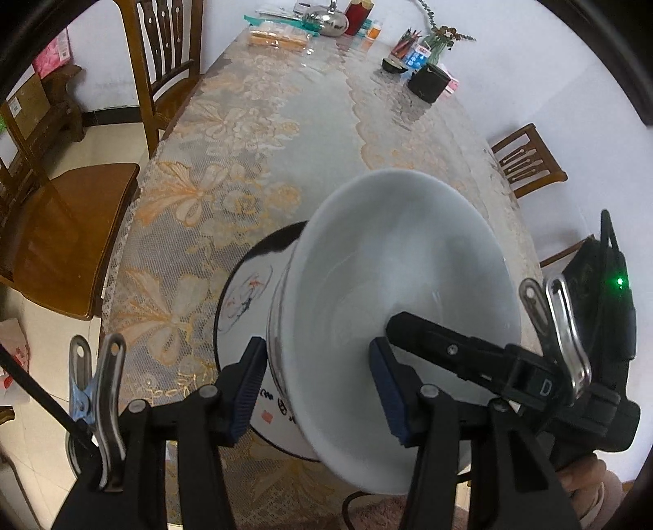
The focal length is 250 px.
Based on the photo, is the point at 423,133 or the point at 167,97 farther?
the point at 167,97

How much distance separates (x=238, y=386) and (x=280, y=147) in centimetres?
27.0

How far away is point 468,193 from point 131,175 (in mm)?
790

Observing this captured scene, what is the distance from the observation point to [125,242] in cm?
17.4

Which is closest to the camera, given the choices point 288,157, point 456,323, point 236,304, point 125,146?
point 456,323

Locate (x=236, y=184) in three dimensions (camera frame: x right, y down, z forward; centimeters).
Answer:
(-8.1, -9.4, 22.9)

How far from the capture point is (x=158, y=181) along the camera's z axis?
0.658 ft

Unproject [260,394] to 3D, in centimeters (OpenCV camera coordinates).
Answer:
(-3.8, 7.8, 15.2)

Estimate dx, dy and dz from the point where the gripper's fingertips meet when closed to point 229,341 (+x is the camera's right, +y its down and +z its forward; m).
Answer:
(-0.056, 0.006, 0.019)

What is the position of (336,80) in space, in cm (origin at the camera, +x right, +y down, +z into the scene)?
(3.9, -39.3, 38.1)

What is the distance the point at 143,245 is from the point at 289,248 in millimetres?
132

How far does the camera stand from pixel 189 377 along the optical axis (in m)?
0.163

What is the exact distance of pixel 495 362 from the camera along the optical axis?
0.234ft

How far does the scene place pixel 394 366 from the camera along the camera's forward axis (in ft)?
0.286

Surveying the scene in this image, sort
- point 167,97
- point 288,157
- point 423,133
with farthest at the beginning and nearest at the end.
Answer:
1. point 167,97
2. point 423,133
3. point 288,157

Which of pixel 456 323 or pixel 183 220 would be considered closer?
pixel 456 323

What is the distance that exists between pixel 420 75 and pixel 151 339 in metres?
0.773

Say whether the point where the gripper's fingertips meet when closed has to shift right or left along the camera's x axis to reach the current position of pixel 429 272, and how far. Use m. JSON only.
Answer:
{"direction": "right", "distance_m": 0.063}

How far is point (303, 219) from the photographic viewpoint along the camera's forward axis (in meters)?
0.244

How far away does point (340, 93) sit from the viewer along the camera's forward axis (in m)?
0.363

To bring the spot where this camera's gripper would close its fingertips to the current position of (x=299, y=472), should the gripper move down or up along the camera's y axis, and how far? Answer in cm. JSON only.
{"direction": "down", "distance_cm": 13.0}

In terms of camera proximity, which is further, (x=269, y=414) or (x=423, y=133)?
(x=423, y=133)

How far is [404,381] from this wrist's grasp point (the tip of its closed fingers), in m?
0.060

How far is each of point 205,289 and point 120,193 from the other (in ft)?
1.744

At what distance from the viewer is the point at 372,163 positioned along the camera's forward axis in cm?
31.3

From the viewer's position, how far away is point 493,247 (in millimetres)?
108

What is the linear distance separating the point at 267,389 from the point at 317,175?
0.745 feet
